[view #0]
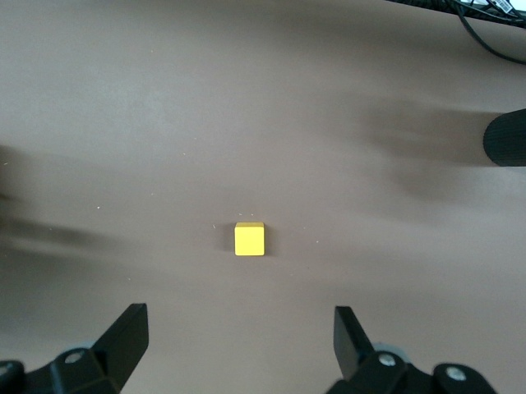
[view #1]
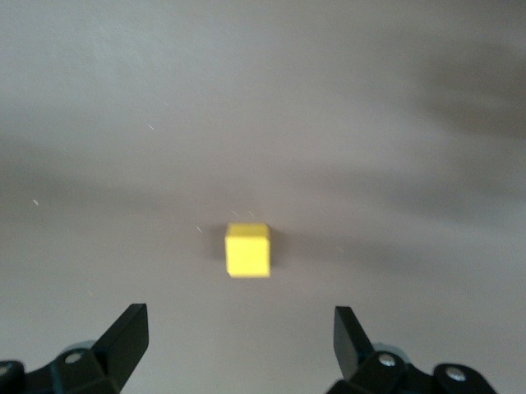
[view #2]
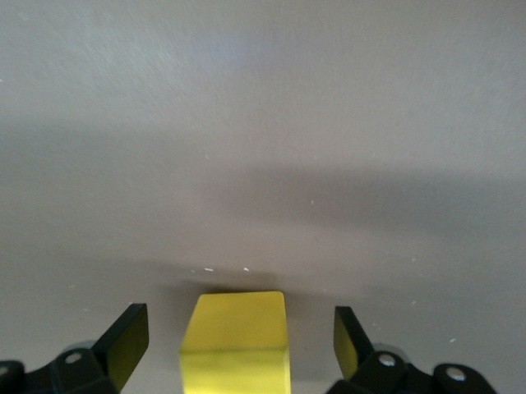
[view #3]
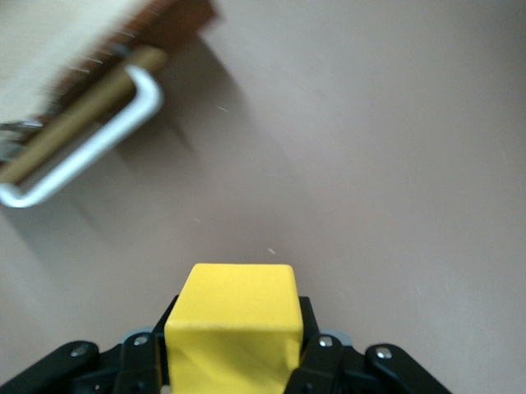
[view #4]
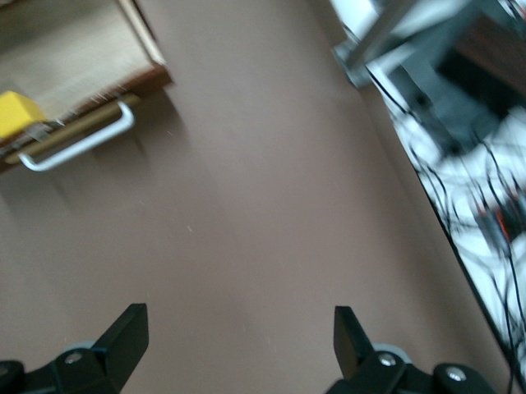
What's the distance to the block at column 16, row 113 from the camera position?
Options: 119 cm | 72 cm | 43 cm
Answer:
43 cm
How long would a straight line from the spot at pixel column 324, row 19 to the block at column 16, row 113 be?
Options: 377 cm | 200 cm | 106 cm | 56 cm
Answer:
56 cm
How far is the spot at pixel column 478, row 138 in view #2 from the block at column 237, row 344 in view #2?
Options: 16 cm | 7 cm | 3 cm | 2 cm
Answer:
16 cm
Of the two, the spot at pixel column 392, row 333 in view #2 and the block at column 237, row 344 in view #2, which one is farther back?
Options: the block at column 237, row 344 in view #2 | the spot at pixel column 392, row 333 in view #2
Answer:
the spot at pixel column 392, row 333 in view #2
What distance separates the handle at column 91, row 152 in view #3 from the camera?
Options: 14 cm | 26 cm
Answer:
26 cm
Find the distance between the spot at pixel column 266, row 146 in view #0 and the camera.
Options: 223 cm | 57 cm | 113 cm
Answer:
57 cm
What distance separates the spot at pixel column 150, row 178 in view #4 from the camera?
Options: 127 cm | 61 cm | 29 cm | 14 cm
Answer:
61 cm
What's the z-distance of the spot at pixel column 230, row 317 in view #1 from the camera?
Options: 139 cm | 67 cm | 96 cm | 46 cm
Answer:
46 cm
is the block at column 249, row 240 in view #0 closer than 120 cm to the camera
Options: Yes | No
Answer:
Yes
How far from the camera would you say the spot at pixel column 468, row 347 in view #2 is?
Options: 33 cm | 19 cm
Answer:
19 cm
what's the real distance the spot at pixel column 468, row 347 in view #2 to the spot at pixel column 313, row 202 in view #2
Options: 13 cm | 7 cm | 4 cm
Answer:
13 cm
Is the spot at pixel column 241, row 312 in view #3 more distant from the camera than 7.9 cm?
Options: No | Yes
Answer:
Yes
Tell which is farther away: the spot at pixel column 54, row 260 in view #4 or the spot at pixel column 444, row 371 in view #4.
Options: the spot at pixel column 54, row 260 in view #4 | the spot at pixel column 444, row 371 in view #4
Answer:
the spot at pixel column 54, row 260 in view #4
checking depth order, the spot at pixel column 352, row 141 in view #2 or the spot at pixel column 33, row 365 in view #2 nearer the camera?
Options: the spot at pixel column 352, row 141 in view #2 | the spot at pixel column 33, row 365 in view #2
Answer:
the spot at pixel column 352, row 141 in view #2
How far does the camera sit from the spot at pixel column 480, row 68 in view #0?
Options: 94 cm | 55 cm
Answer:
55 cm
